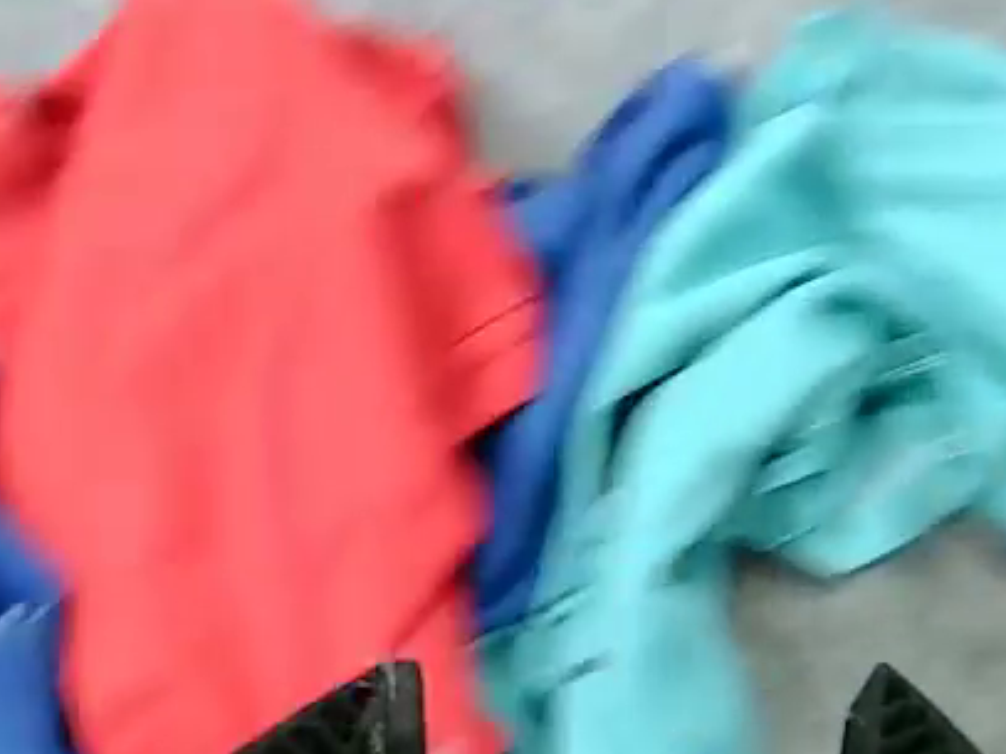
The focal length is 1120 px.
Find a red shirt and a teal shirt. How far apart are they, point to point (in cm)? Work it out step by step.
Red shirt: at (216, 339), depth ~ 24.1 cm
Teal shirt: at (970, 278), depth ~ 22.6 cm
Gap in the image plane ~ 15.5 cm
Depth gap = 24.1 - 22.6 = 1.5 cm
Distance = sqrt(gap in the image plane**2 + depth gap**2) = sqrt(15.5**2 + 1.5**2) = 15.6 cm
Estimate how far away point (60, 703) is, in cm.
25.3
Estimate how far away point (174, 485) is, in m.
0.241
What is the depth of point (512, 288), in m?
0.241
